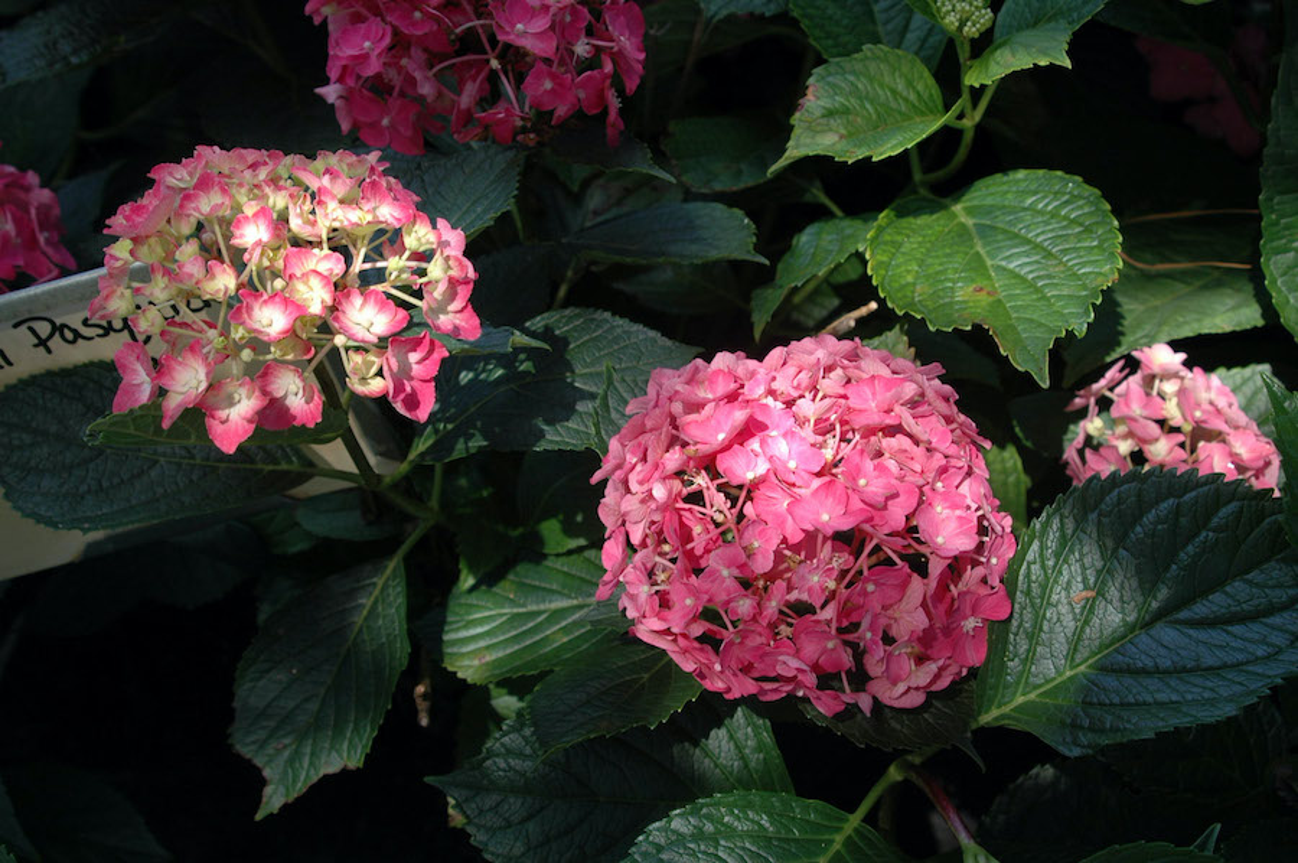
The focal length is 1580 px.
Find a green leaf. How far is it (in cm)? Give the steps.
Pixel: (547, 387)
Edges: (411, 448), (685, 347)
Size in pixels = √((685 − 411)² + (448 − 347)²) = 292 px
Physical size ≈ 11.0 cm
Distance from the camera = focal length × physical size / size in pixels = 1580 × 11.0 / 292 = 59.5 cm
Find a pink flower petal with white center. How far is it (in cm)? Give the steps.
Pixel: (413, 374)
Edges: (411, 419), (416, 336)
Size in pixels = √((416 − 411)² + (419 − 336)²) = 83 px
Physical size ≈ 2.6 cm
Distance from the camera = focal length × physical size / size in pixels = 1580 × 2.6 / 83 = 49.5 cm
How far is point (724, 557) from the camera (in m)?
0.49
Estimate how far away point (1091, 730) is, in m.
0.52
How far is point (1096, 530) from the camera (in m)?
0.54
